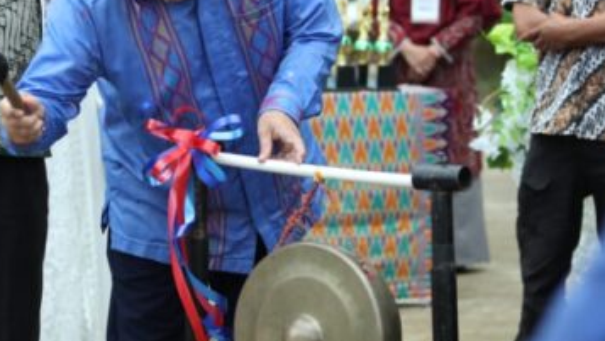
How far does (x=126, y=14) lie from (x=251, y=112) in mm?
375

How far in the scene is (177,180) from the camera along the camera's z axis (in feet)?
14.3

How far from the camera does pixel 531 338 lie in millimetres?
6700

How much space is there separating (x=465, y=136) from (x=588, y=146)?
285cm

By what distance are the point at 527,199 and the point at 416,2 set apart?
2898 mm

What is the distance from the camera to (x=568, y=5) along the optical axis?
20.9 feet

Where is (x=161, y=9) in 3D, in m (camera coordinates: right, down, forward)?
(-0.32, -0.36, 4.44)

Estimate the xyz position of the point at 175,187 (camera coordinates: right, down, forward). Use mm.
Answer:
(-279, 37, 4355)

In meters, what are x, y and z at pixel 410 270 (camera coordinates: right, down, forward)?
(0.48, 0.44, 8.82)

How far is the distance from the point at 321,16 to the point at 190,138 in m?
0.45

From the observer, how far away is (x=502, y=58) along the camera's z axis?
20242mm

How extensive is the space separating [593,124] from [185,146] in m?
2.30

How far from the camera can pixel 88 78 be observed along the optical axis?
4462mm

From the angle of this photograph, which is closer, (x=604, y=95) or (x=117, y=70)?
(x=117, y=70)

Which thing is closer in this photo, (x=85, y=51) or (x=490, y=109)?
(x=85, y=51)

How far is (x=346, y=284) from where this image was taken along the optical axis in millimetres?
3854

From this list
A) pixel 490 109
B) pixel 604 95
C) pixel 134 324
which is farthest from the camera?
pixel 490 109

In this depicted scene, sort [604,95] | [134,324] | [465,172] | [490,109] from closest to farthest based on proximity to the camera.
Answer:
[465,172], [134,324], [604,95], [490,109]

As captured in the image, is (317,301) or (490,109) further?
(490,109)

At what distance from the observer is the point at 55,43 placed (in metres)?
4.45

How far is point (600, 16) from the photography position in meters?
6.23

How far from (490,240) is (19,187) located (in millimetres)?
5857

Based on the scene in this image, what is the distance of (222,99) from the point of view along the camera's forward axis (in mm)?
4518
